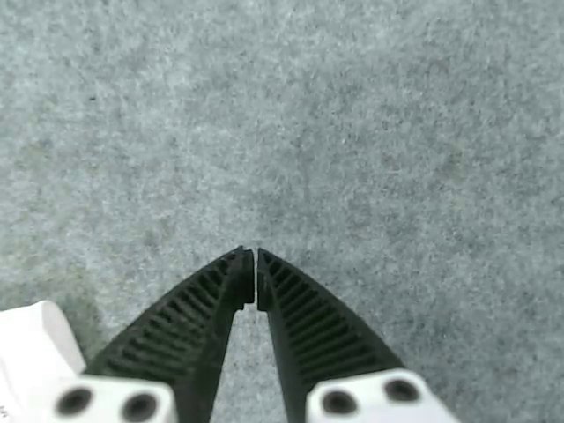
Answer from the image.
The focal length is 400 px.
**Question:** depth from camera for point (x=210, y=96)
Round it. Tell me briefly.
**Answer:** That's 14 cm.

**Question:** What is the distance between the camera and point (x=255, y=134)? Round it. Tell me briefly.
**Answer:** Its depth is about 14 cm.

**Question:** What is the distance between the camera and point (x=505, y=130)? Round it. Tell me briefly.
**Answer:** 14 cm, roughly.

